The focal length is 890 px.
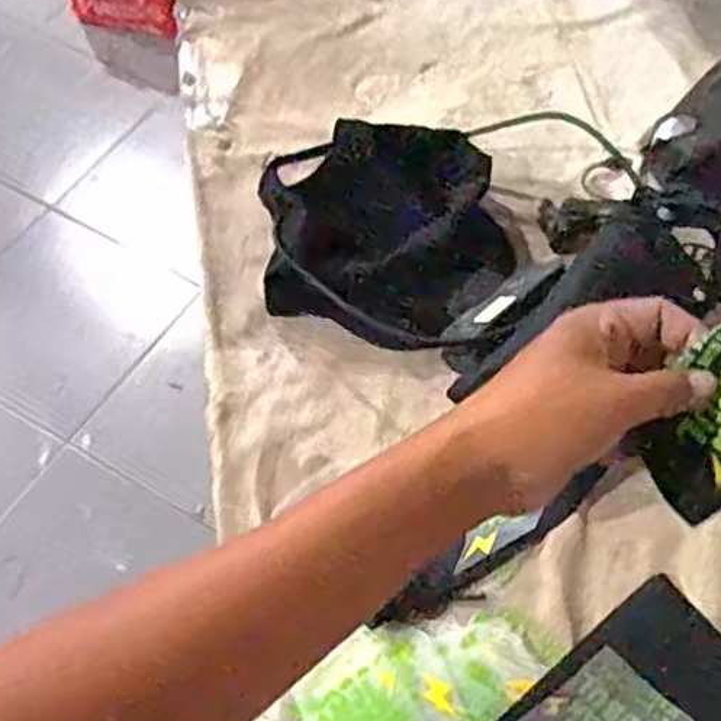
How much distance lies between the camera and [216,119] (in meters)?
0.789

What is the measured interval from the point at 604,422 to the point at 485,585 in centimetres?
20.6

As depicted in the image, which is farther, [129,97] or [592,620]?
[129,97]

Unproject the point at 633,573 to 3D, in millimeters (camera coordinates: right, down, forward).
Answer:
(171, 134, 533)

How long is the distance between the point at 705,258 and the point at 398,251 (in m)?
0.238

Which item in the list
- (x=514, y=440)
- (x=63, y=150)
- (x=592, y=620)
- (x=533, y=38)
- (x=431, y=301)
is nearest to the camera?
(x=514, y=440)

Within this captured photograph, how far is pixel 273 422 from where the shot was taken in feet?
2.010

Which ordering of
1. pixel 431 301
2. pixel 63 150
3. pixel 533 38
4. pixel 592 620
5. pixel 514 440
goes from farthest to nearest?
pixel 63 150, pixel 533 38, pixel 431 301, pixel 592 620, pixel 514 440

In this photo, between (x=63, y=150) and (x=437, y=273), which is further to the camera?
(x=63, y=150)

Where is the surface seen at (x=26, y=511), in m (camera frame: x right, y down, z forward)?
(-0.564, 0.263, 1.584)

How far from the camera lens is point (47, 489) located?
5.247 ft

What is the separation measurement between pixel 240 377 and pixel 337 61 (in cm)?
33.7

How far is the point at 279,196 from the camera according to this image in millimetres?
683

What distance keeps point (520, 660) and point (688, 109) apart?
0.460 meters

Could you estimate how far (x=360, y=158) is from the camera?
67.7 centimetres

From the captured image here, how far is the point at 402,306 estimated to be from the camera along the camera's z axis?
2.135 ft

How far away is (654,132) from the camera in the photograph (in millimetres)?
707

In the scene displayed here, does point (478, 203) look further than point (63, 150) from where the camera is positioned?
No

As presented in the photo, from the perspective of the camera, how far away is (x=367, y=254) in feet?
2.146

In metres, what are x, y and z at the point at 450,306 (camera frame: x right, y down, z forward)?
(0.069, -0.039, 0.658)

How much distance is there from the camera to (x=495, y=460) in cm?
35.6

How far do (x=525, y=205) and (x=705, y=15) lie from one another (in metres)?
0.281
